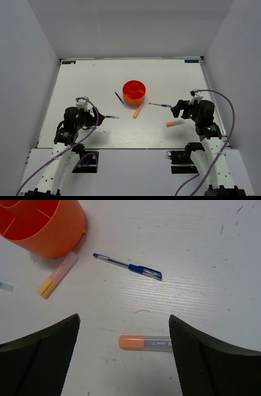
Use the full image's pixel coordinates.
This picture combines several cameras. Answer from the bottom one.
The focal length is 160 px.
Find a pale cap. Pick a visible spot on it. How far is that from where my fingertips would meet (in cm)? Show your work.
Where the fingertips would meet: pixel (123, 318), depth ≈ 14.9 cm
Pale cap: pixel (131, 342), depth ≈ 26.5 cm
Ahead = object depth - fingertip depth = 26.5 - 14.9 = 11.6 cm
Right of the fingertips ≈ 0.8 cm
Down from the fingertips ≈ 5.3 cm
Total distance = √(ahead² + right² + down²) = √(11.6² + 0.8² + 5.3²) = 12.8 cm
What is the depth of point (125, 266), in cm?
30.3
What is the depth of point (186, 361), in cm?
10.4
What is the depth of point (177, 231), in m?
0.291
